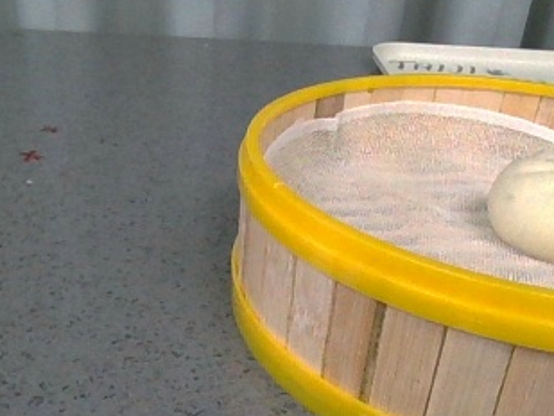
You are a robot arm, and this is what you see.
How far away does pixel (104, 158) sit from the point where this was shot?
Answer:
41.7 cm.
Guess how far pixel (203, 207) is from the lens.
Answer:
36.8 cm.
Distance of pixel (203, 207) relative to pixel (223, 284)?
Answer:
7.7 cm.
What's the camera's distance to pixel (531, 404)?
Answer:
19.0 cm.
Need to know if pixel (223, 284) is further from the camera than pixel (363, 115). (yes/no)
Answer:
No.
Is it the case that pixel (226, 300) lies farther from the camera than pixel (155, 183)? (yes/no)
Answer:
No.
